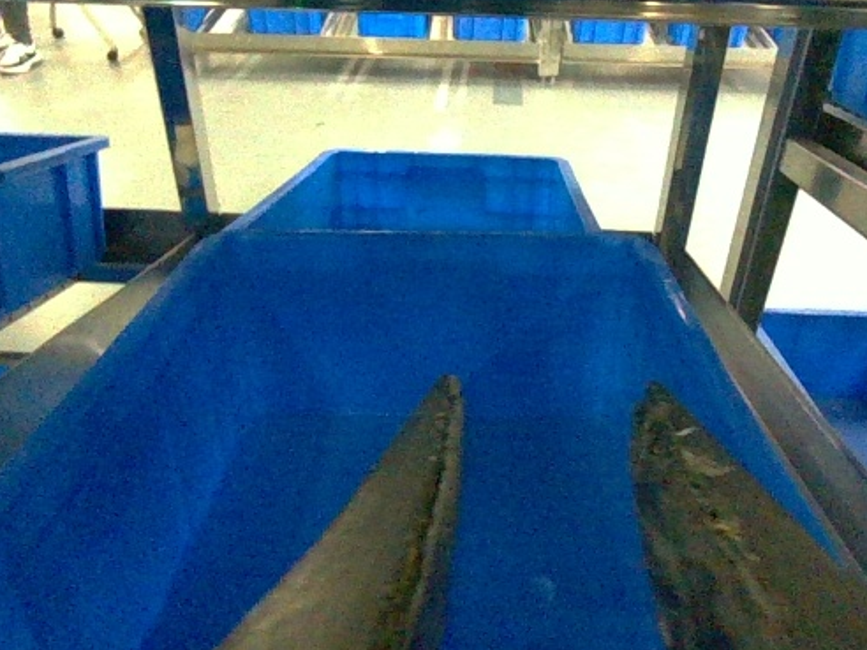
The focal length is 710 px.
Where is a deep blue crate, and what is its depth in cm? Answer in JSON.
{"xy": [349, 191], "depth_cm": 98.3}
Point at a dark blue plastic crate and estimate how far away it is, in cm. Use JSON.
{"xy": [9, 229], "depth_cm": 80.7}
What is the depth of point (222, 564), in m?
0.445
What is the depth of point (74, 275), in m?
0.938
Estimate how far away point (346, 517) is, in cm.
7.2
